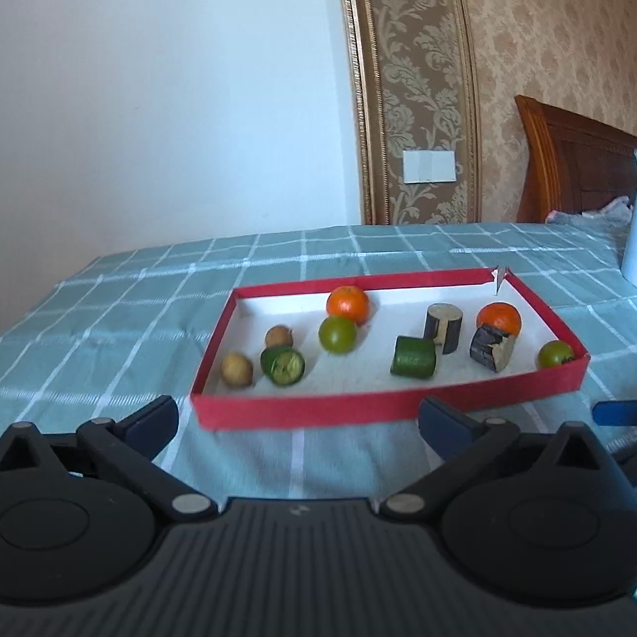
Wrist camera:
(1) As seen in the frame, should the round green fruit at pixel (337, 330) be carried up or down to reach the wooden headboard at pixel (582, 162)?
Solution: up
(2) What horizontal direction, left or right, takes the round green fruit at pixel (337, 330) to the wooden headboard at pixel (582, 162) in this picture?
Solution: right
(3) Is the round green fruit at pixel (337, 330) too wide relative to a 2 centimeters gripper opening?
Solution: yes
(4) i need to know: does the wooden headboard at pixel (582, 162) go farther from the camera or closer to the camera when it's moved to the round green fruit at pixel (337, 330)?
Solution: closer
